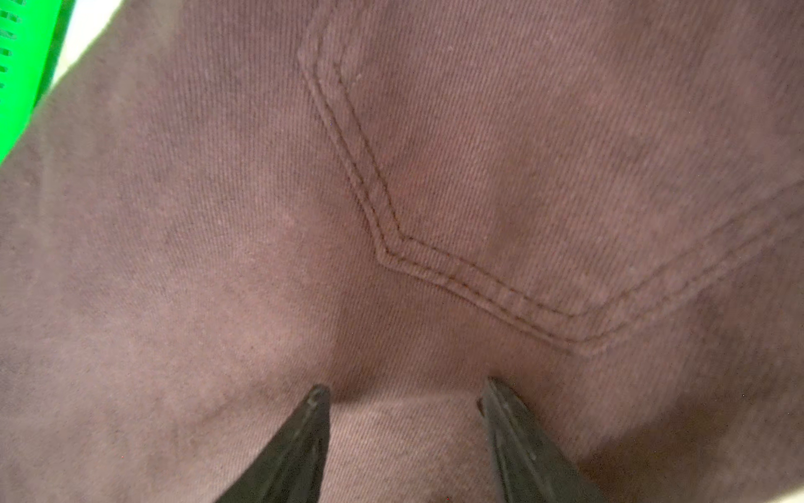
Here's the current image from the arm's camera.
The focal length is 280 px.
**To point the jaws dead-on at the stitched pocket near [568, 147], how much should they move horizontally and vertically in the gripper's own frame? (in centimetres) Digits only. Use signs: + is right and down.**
+4.4, -7.6

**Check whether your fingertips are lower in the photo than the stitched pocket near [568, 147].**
Yes.

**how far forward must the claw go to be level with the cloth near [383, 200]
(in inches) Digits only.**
1.1

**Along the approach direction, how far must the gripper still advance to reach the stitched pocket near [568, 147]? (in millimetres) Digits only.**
18

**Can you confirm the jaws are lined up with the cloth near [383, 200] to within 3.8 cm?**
No.

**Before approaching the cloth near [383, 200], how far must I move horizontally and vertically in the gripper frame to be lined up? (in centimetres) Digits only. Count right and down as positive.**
-0.7, -5.9

